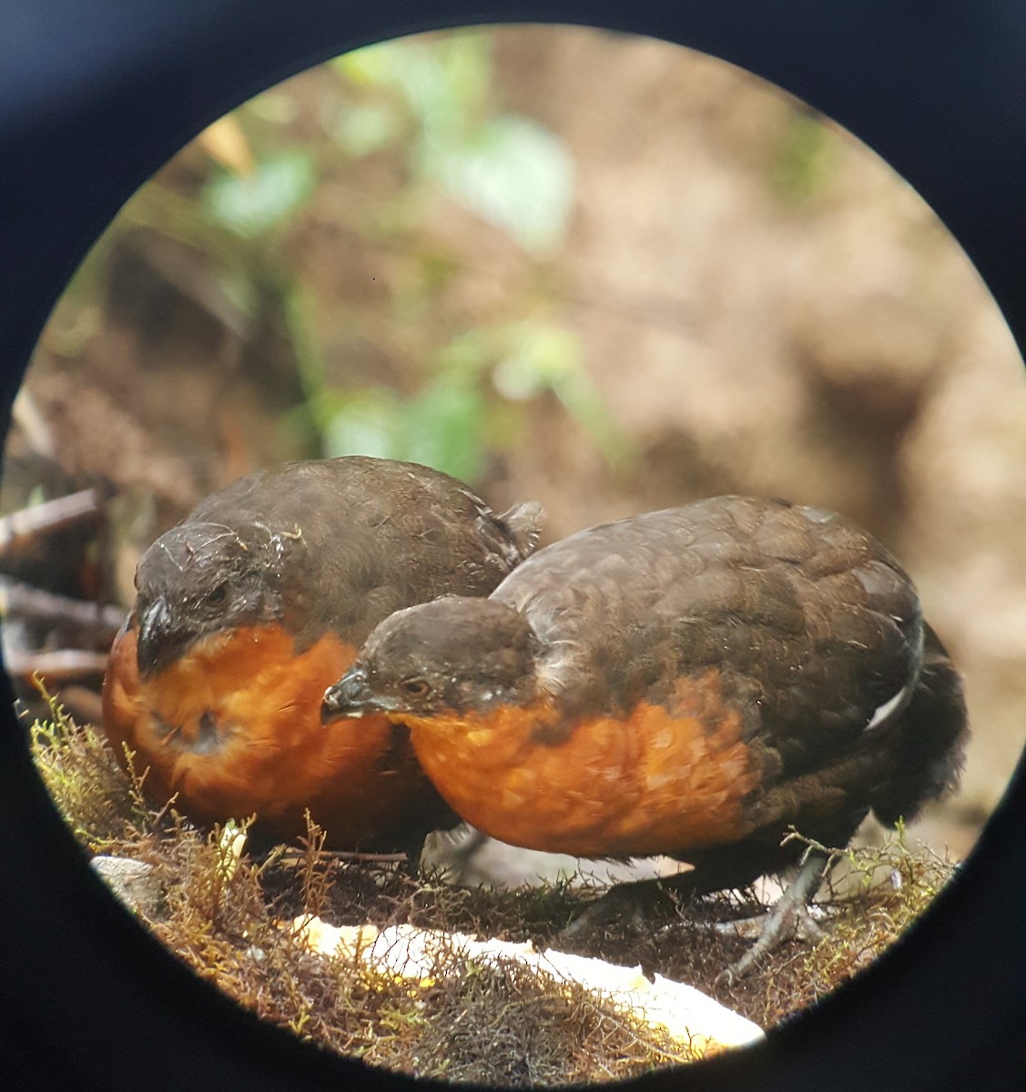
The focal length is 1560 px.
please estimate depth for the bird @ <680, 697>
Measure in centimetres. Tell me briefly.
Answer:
In camera coordinates, the bird @ <680, 697> has a depth of 50.6cm.
